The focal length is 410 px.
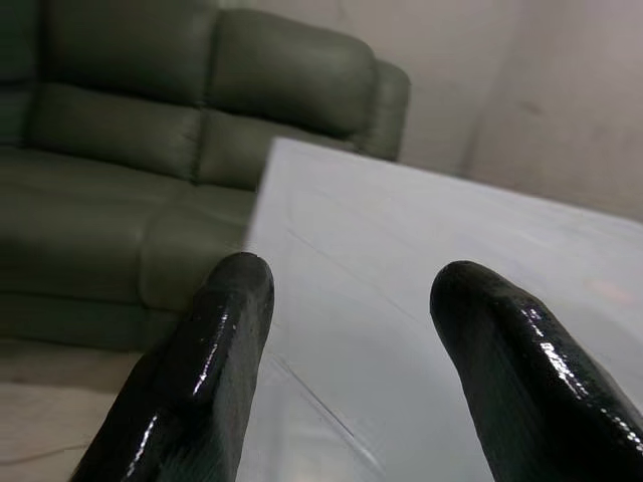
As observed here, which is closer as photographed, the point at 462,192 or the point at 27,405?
the point at 462,192

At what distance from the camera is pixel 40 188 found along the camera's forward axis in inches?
36.40

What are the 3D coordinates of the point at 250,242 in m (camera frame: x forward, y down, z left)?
(0.331, 0.001, 0.062)

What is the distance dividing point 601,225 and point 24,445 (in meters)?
1.193

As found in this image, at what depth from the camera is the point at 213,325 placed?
6.6 cm

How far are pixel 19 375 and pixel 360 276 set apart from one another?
3.301ft

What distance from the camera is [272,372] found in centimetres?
20.6

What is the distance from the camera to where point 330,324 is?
0.836 feet

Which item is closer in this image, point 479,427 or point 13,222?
point 479,427

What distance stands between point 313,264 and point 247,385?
0.808ft

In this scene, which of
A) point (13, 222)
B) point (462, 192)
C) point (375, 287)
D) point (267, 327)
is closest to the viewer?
point (267, 327)

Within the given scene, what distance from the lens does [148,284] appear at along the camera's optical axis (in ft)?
2.857

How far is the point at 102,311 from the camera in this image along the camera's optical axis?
924mm

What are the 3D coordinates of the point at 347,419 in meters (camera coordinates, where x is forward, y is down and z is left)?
(0.190, 0.084, -0.010)

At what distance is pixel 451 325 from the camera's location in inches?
3.70

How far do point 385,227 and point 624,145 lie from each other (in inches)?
34.45

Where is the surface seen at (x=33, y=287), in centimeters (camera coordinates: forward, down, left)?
(86.7, 10.1, 63.3)

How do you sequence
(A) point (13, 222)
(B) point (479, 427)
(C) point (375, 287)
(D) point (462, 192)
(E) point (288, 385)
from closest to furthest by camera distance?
(B) point (479, 427) < (E) point (288, 385) < (C) point (375, 287) < (D) point (462, 192) < (A) point (13, 222)

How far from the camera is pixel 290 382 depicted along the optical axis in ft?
0.666

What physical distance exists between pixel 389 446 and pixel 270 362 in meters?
0.071

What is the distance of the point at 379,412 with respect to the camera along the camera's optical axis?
0.655 feet

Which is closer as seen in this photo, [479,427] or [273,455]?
[479,427]

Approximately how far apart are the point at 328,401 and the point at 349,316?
7.7cm
